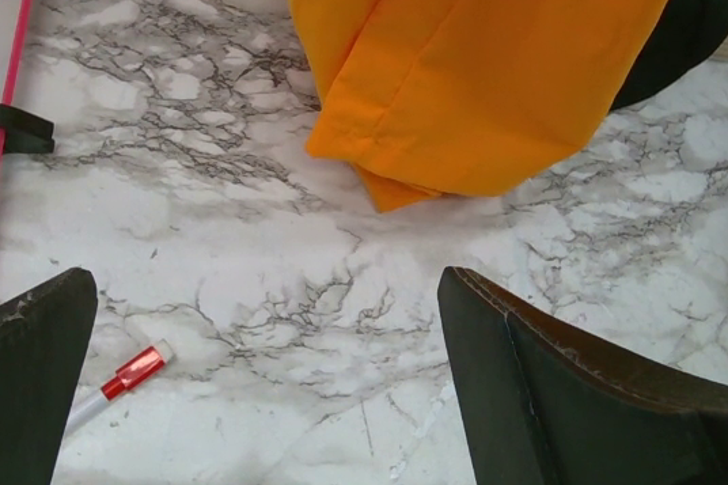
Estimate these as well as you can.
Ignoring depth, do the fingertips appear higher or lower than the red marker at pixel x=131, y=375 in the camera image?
higher
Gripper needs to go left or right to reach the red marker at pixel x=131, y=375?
left
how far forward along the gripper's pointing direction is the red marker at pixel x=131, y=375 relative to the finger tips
4.9 cm
